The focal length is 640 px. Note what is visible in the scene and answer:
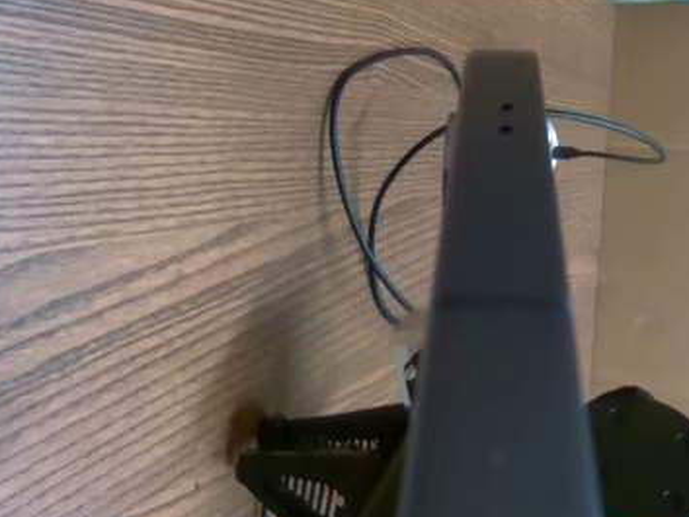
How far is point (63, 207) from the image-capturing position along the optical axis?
10.21 inches

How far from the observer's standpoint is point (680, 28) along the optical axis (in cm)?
85.4

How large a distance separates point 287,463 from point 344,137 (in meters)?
0.19

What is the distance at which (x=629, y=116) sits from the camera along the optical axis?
918mm

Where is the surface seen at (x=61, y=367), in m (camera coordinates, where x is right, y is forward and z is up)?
(-0.107, 0.266, -0.042)

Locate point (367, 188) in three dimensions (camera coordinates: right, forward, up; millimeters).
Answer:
(17, 420, 46)

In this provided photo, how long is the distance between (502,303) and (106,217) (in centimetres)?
23.0

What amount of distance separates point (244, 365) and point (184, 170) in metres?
0.11

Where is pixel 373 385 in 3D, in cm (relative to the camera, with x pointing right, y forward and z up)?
(2.2, 45.5, -8.9)

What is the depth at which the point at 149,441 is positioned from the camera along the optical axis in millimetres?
305

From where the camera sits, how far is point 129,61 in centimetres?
27.2

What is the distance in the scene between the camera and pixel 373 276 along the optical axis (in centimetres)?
43.2

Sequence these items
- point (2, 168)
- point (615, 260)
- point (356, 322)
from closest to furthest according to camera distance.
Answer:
point (2, 168), point (356, 322), point (615, 260)

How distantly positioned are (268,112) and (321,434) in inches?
6.78

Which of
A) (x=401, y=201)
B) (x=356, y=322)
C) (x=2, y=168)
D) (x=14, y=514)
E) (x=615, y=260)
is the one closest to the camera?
(x=2, y=168)

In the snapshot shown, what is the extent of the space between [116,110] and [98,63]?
0.062 ft

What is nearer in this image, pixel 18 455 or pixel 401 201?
pixel 18 455

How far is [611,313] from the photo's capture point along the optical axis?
3.235 ft

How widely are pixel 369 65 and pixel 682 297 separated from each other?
744 millimetres

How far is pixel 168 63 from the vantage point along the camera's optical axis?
28.8 cm

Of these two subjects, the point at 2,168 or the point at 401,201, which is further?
the point at 401,201

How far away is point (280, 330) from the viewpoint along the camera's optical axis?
36.6cm

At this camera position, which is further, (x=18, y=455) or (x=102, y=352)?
(x=102, y=352)
